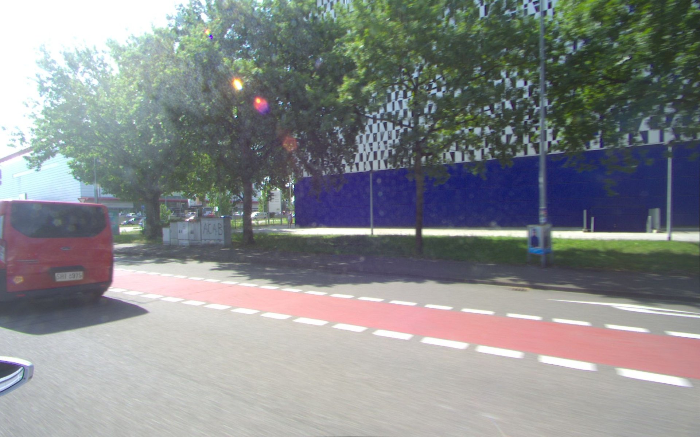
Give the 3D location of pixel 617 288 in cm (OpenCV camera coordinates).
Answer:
(603, 139, 810)

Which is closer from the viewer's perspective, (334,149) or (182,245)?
(334,149)

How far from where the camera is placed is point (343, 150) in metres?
18.0

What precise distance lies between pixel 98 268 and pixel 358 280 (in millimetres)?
5898

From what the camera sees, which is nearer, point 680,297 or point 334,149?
point 680,297

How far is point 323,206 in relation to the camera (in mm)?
34324

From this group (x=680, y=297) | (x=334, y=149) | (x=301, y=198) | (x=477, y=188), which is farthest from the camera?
(x=301, y=198)

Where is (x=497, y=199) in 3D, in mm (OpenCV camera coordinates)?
(10592, -1776, 25757)

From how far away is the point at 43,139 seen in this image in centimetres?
2287

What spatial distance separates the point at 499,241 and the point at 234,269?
12.1 metres

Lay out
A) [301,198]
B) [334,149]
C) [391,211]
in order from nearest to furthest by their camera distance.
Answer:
[334,149]
[391,211]
[301,198]

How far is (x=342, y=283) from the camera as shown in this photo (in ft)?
30.6

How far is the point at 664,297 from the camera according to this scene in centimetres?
736

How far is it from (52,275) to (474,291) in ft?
27.6

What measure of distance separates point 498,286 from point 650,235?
47.7 ft

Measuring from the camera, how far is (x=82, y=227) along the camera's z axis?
7728mm

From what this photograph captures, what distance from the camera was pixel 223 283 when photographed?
9.26 meters

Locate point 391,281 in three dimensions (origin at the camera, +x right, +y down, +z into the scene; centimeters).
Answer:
(112, 148, 972)

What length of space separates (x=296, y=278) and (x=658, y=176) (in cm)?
2272

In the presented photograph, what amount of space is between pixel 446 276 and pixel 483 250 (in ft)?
18.9

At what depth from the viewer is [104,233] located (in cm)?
707

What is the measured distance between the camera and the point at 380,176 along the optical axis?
3086 centimetres

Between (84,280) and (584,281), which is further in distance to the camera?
(584,281)
